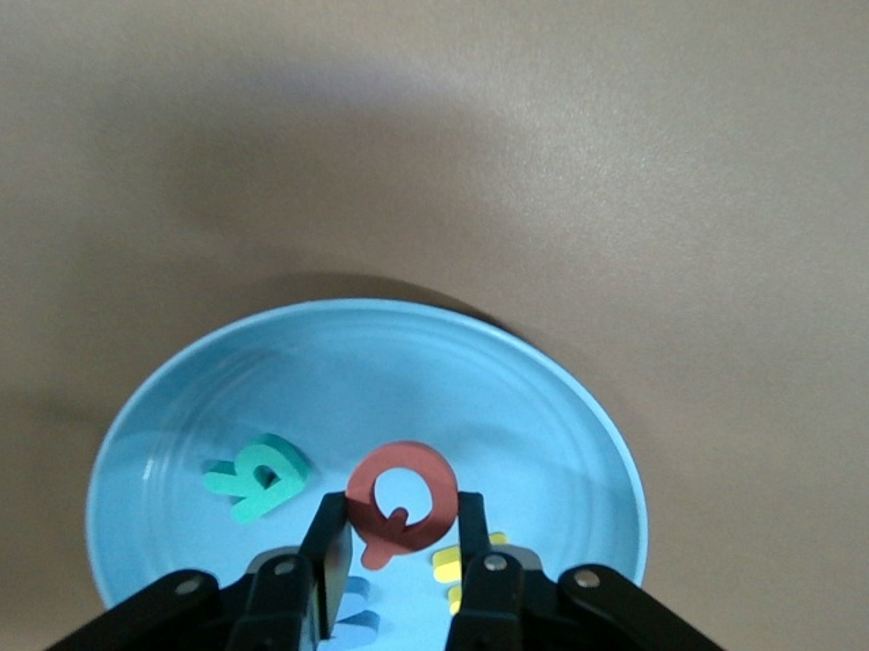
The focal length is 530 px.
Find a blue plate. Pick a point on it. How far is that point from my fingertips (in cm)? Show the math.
Where the fingertips would meet: at (403, 518), depth ≈ 16.4 cm
Blue plate: at (350, 376), depth ≈ 18.6 cm
Ahead = object depth − fingertip depth = 18.6 − 16.4 = 2.2 cm
Right of the fingertips ≈ -2.0 cm
Down from the fingertips ≈ -4.3 cm
Total distance = √(ahead² + right² + down²) = √(2.2² + (-2.0)² + (-4.3)²) = 5.2 cm
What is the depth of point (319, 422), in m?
0.192
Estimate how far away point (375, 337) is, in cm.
17.8
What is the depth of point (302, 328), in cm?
17.0
